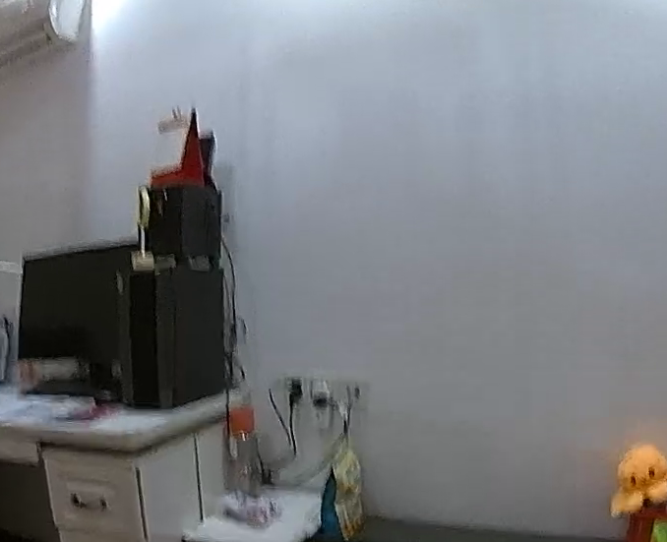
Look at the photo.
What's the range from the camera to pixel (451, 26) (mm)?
1562 mm or so.

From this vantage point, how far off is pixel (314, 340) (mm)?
1622 mm, roughly.

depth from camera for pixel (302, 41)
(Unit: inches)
Roughly 67.3 in from the viewpoint.

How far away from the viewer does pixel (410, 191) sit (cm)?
It's 156.2 cm away.

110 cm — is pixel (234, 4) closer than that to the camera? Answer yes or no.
no

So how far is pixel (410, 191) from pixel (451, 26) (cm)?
49.3 cm or so.

